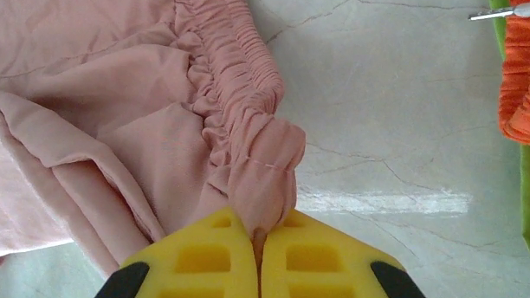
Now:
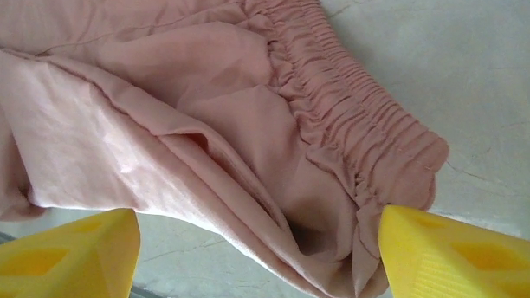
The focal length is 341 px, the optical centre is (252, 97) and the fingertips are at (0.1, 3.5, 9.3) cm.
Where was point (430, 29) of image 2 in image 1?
[363, 48]
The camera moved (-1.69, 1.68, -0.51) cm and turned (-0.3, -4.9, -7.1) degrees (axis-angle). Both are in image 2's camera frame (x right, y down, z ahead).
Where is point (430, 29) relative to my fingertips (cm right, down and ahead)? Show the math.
Same point in image 1: (363, 48)
Lens distortion: small
With the camera's turn undone = (363, 48) rotated by (0.3, 4.9, 7.1) degrees = (402, 61)
Shift in y = 61 - 29 = 32 px
Pixels from centre = 61 - 97 = -36 px
Depth = (focal length * move down - pixels from centre * move ahead) / shift = (341 * 1.68 - (-36) * (-0.51)) / 32 = (572.88 - 18.36) / 32 = 554.52 / 32 = 17.3 cm
Right of the camera = (x - centre x) * depth / focal length = (430 - 252) * 17.3 / 341 = 9.0 cm
Down from the camera = (y - centre y) * depth / focal length = (29 - 97) * 17.3 / 341 = -3.4 cm
Offset = (right, down, depth) - fingertips = (9.0, -3.4, 17.3) - (0.1, 3.5, 9.3) = (8.9, -6.9, 8.0) cm
If I closed now, would that point be between the fingertips? no
